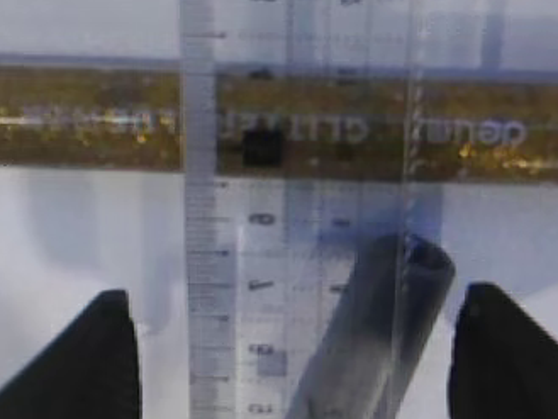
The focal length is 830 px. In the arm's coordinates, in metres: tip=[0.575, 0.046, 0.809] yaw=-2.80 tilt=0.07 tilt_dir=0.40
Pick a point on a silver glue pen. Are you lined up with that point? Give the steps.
Silver glue pen: at (355, 397)
Going straight down, the gripper lands at: (291, 311)
Offset right in the image ~ 0.010 m
Offset up in the image ~ -0.014 m
Image right, in the arm's axes = (cos(yaw), sin(yaw)) = (cos(-2.80), sin(-2.80)) = (-0.942, -0.335)
Image up, in the arm's axes = (-sin(yaw), cos(yaw)) = (0.335, -0.942)
Move = offset right * image right + offset up * image up = 0.010 * (-0.942, -0.335) + (-0.014) * (0.335, -0.942) = (-0.014, 0.010) m
New position = tip + move = (0.575, 0.046) + (-0.014, 0.010) = (0.561, 0.056) m
Length of the move = sqrt((-0.014)**2 + 0.010**2) = 0.017 m
Lined up (within 0.02 m)? 0.017 < 0.02, so yes
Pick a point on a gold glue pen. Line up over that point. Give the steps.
Gold glue pen: at (263, 121)
Going straight down, the gripper lands at: (291, 311)
Offset right in the image ~ -0.003 m
Offset up in the image ~ 0.030 m
Image right, in the arm's axes = (cos(yaw), sin(yaw)) = (cos(-2.80), sin(-2.80)) = (-0.942, -0.335)
Image up, in the arm's axes = (-sin(yaw), cos(yaw)) = (0.335, -0.942)
Move = offset right * image right + offset up * image up = -0.003 * (-0.942, -0.335) + 0.030 * (0.335, -0.942) = (0.013, -0.027) m
New position = tip + move = (0.575, 0.046) + (0.013, -0.027) = (0.588, 0.019) m
Length of the move = sqrt(0.013**2 + (-0.027)**2) = 0.030 m
Already lined up (within 0.02 m)? 0.030 >= 0.02, so no
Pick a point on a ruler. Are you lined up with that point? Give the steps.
Ruler: at (312, 16)
Going straight down, the gripper lands at: (291, 311)
Offset right in the image ~ 0.003 m
Offset up in the image ~ 0.044 m
Image right, in the arm's axes = (cos(yaw), sin(yaw)) = (cos(-2.80), sin(-2.80)) = (-0.942, -0.335)
Image up, in the arm's axes = (-sin(yaw), cos(yaw)) = (0.335, -0.942)
Move = offset right * image right + offset up * image up = 0.003 * (-0.942, -0.335) + 0.044 * (0.335, -0.942) = (0.012, -0.042) m
New position = tip + move = (0.575, 0.046) + (0.012, -0.042) = (0.587, 0.004) m
Length of the move = sqrt(0.012**2 + (-0.042)**2) = 0.044 m
Lined up (within 0.02 m)? 0.044 >= 0.02, so no
